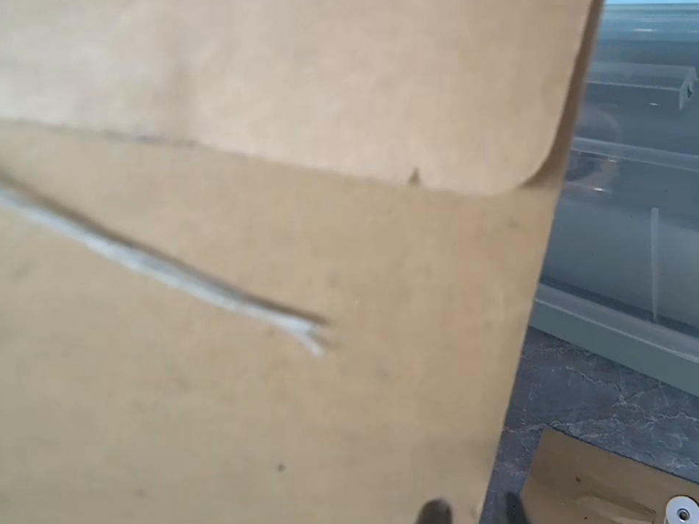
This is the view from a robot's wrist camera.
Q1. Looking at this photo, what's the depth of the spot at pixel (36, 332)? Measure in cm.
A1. 11.0

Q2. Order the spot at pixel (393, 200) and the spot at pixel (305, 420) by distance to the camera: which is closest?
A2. spot at pixel (393, 200)

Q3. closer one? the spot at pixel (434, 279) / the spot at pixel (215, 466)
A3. spot at pixel (434, 279)

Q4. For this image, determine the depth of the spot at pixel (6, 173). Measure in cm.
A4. 9.0

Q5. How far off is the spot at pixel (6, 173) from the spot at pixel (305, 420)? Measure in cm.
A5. 6.3

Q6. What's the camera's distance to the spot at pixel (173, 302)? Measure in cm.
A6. 9.7

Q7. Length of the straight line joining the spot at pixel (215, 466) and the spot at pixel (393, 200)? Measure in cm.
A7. 8.2

